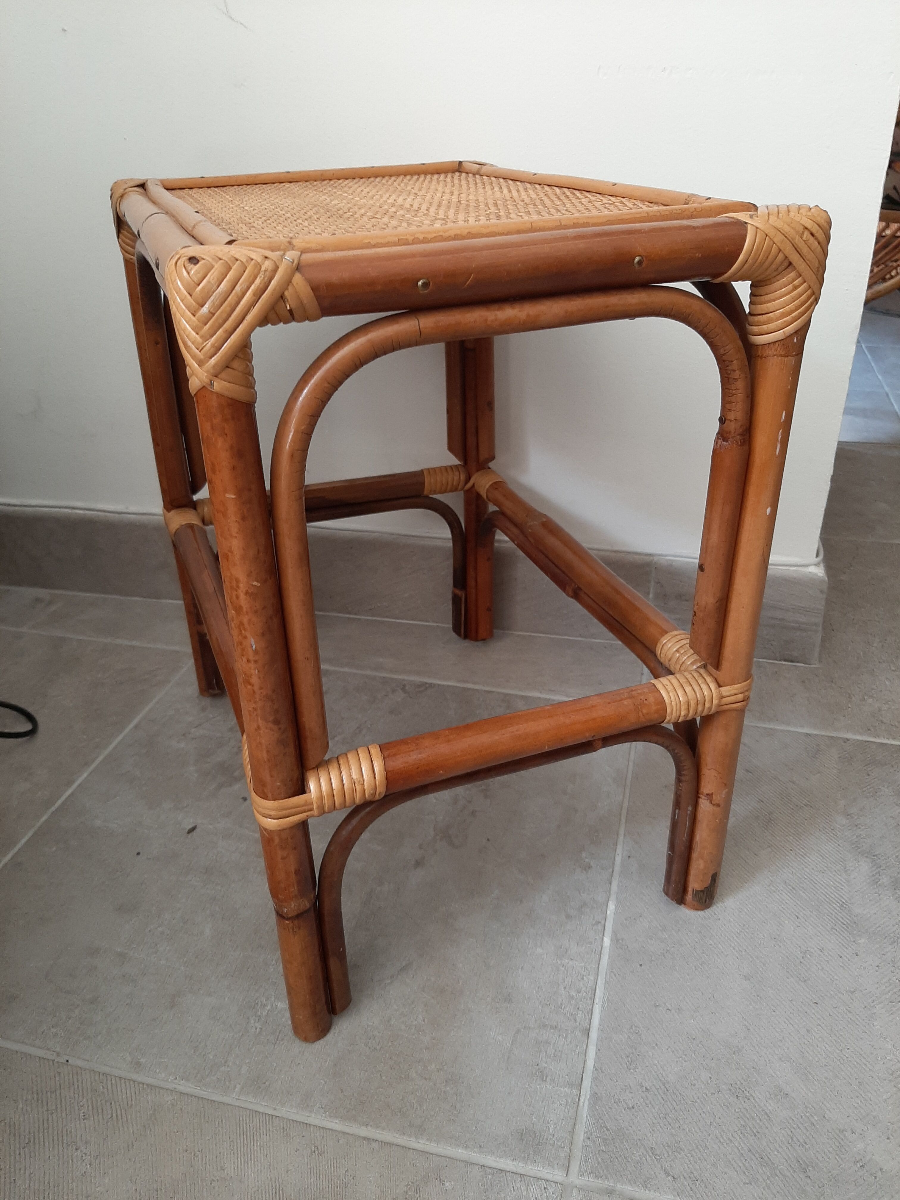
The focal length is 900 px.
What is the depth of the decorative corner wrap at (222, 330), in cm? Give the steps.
Opposite edges: (243, 247), (243, 402)
True size ≈ 6.5 cm
Apparent size = 402 − 247 = 155 px
Depth = focal length × true size ÷ apparent size = 900 × 6.5 ÷ 155 = 37.7 cm
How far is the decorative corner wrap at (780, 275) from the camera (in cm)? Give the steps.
Opposite edges: (773, 205), (773, 342)
True size ≈ 7.0 cm
Apparent size = 342 − 205 = 137 px
Depth = focal length × true size ÷ apparent size = 900 × 7.0 ÷ 137 = 46.0 cm
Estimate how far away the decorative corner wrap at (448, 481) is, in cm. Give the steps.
Opposite edges: (424, 482), (468, 476)
True size ≈ 4.5 cm
Apparent size = √((468 − 424)² + (482 − 476)²) = 44 px
Depth = focal length × true size ÷ apparent size = 900 × 4.5 ÷ 44 = 92.0 cm
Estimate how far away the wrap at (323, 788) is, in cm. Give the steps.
Opposite edges: (246, 782), (386, 782)
True size ≈ 7.8 cm
Apparent size = 386 − 246 = 140 px
Depth = focal length × true size ÷ apparent size = 900 × 7.8 ÷ 140 = 50.1 cm
